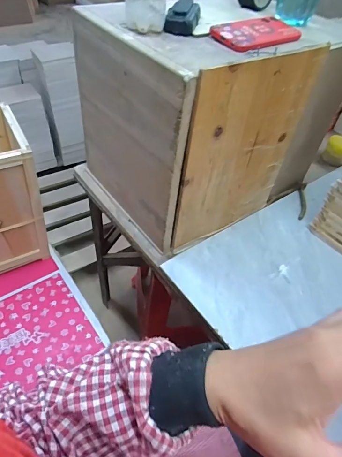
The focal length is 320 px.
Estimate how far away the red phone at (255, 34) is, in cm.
54.9
